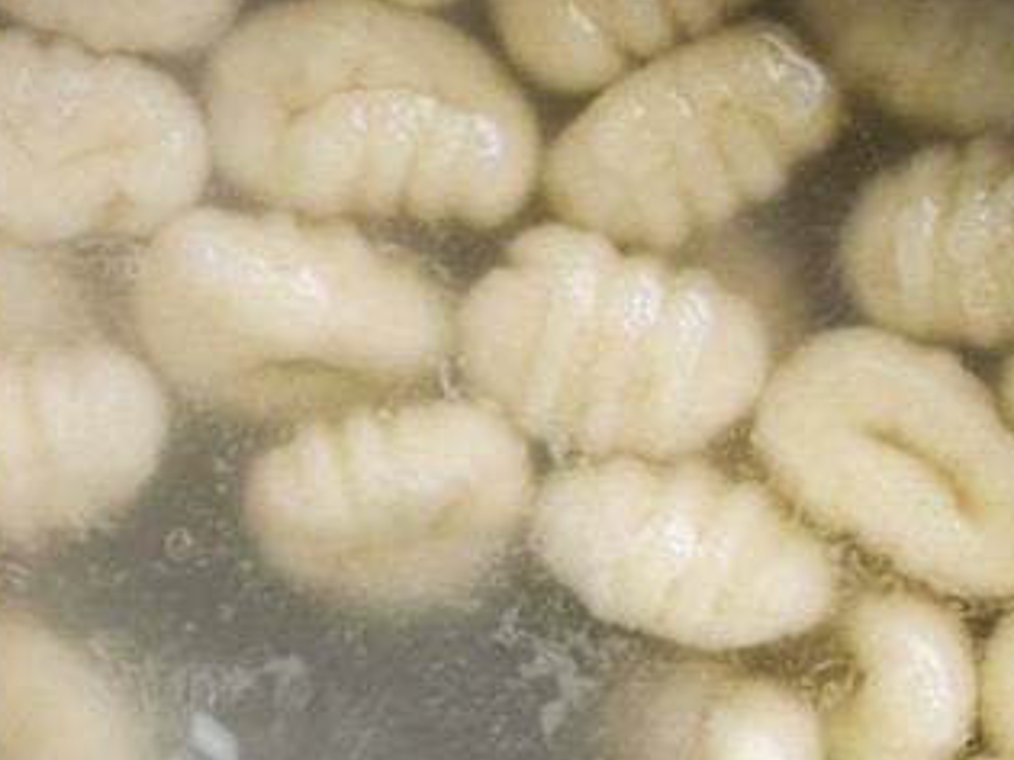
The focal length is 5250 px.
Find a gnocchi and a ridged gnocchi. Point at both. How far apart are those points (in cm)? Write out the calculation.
Gnocchi: pixel (1009, 236), depth ≈ 56.3 cm
Ridged gnocchi: pixel (368, 117), depth ≈ 56.3 cm
Difference across the image ≈ 7.0 cm
Depth difference = 56.3 - 56.3 = 0.0 cm
Straight-line distance = √(difference across the image² + depth difference²) = √(7.0² + 0.0²) = 7.0 cm
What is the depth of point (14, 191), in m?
0.56
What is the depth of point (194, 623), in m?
0.57
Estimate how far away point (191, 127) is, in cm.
56.5
